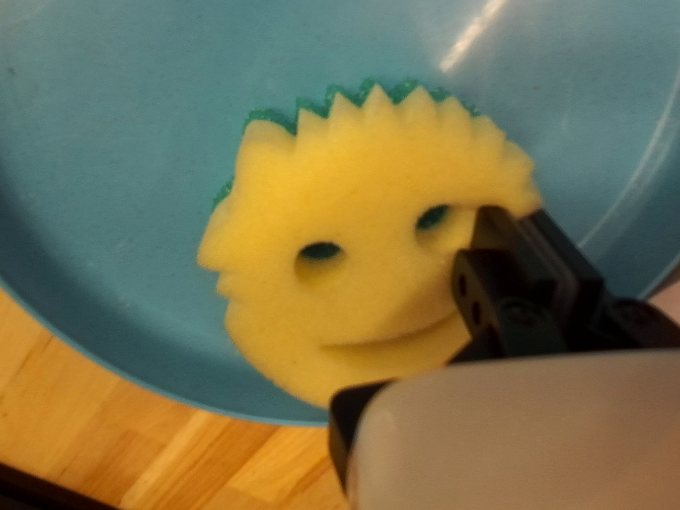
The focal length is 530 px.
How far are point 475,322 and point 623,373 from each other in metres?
0.06

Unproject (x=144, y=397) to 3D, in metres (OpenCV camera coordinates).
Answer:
(-0.081, 0.059, 0.214)

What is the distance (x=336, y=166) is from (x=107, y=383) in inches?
5.40

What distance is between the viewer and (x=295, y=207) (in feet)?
0.47

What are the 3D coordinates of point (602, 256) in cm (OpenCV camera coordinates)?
(9.5, 0.1, 20.5)

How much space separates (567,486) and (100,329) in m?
0.15

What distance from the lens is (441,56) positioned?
0.549 feet

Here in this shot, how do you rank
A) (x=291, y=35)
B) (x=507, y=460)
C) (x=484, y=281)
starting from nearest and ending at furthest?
(x=507, y=460) → (x=484, y=281) → (x=291, y=35)

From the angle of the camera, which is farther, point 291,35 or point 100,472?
point 100,472

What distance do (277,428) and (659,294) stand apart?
0.521 ft

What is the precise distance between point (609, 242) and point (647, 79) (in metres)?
0.06

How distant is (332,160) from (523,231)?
0.169ft

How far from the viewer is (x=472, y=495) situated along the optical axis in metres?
0.07

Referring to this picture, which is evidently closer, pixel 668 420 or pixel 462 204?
pixel 668 420

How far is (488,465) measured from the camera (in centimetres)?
6.7

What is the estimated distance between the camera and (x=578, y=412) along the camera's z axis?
0.241 feet

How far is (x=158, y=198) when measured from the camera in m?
0.17

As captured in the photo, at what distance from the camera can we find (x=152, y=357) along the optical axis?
7.29 inches

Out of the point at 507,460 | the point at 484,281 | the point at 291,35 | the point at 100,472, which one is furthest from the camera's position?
the point at 100,472

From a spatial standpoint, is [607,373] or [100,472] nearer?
[607,373]

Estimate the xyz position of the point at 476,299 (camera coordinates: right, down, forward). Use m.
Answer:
(0.033, 0.011, 0.135)

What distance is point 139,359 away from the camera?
181mm

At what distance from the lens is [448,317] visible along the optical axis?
0.569 ft
